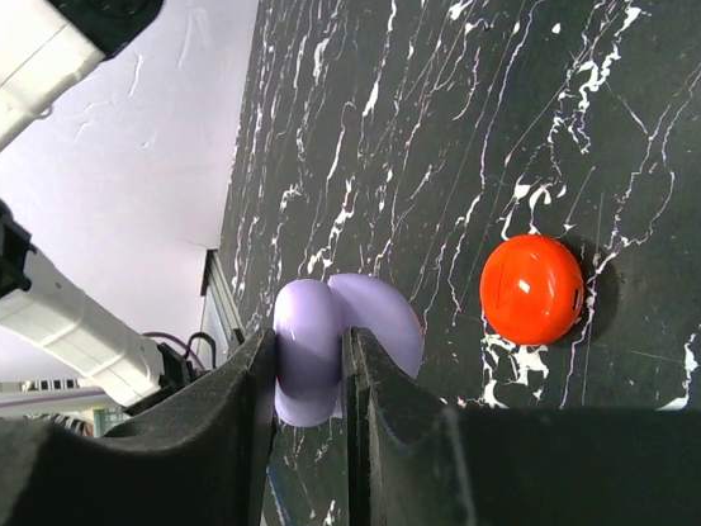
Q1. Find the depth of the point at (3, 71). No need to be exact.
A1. The camera is 29 centimeters from the point at (3, 71).

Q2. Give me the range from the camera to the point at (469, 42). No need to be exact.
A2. About 28 centimeters from the camera.

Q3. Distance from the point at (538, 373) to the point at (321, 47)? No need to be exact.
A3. It's about 37 centimeters.

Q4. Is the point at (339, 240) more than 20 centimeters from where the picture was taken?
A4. Yes

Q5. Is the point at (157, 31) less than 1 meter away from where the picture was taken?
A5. Yes

